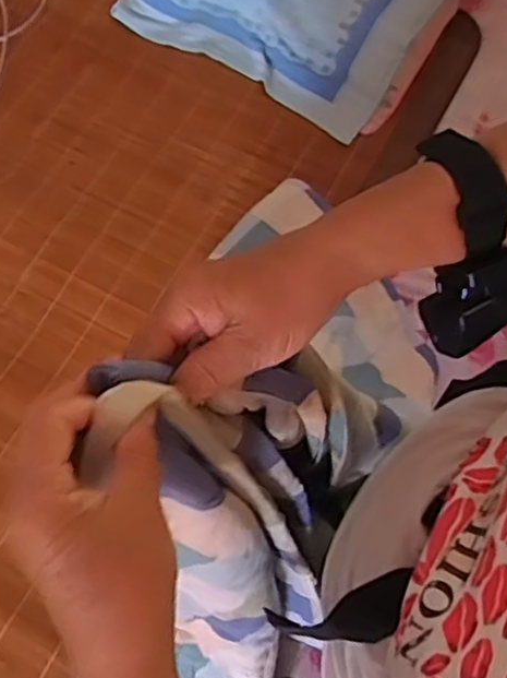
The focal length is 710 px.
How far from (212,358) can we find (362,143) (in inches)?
32.84

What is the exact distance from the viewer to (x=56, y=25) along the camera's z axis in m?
1.20

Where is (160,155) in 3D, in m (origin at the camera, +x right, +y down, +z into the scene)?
(-0.148, -0.294, 1.119)

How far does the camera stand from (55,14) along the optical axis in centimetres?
120.5

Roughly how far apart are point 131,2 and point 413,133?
21.59 inches

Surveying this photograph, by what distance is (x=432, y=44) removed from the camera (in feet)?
3.63

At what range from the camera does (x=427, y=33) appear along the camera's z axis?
3.608 feet

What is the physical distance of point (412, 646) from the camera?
0.31 m

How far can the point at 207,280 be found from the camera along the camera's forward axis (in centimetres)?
33.2

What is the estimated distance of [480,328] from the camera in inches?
15.18

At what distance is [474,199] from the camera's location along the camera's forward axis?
34.9 cm

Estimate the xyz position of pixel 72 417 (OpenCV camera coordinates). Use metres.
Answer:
(-0.076, 0.032, 0.300)

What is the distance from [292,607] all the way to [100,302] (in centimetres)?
50.7

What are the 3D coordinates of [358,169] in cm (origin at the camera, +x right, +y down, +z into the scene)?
(15.6, -25.5, 105.8)

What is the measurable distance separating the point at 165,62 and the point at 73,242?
0.37 metres

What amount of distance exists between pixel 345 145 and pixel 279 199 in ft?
0.56

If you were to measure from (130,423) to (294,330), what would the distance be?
0.09m

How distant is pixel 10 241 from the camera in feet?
3.52
